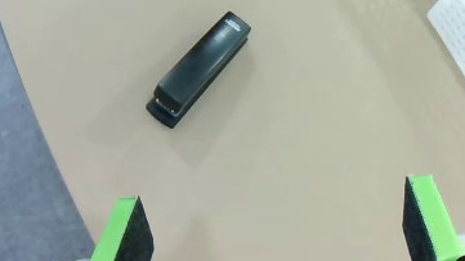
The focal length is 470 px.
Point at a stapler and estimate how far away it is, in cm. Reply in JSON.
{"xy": [200, 68], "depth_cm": 39.4}
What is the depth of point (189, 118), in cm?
43.3
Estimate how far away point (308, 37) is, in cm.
48.6
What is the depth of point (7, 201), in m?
1.180
